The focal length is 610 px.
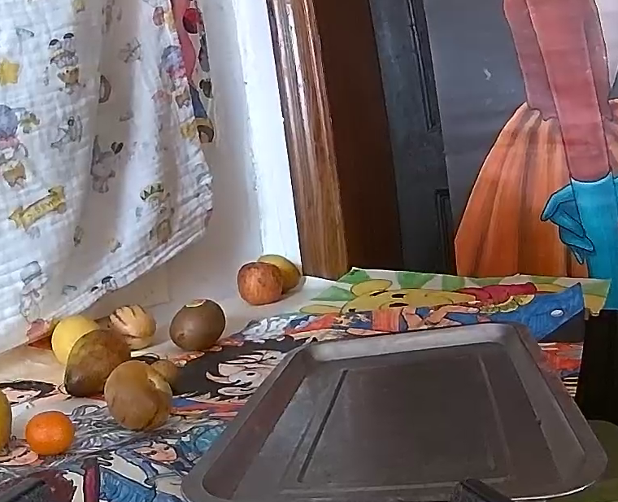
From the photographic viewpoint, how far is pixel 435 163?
1.039 m

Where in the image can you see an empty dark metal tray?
(398, 419)

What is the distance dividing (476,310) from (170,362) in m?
0.292

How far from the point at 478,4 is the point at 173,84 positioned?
21.32 inches

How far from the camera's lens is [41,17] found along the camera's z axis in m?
0.575

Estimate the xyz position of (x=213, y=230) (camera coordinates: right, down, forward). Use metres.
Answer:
(-0.136, -0.030, 0.864)

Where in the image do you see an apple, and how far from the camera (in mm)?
(259, 282), 811 mm

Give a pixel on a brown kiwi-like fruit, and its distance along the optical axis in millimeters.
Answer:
(137,395), 380 millimeters

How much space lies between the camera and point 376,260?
99.8cm

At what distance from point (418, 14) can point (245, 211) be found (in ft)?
1.557

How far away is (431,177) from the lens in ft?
3.435

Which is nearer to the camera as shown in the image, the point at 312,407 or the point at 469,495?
the point at 469,495

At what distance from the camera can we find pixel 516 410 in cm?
34.8

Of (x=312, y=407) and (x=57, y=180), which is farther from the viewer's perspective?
(x=57, y=180)

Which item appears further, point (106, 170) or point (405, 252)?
point (405, 252)

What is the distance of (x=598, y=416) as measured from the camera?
0.958m

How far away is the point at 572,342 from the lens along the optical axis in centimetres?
45.7

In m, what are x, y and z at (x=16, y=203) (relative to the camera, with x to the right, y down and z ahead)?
(-0.284, -0.053, 0.549)

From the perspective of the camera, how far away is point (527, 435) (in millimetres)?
311

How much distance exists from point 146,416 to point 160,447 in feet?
0.123
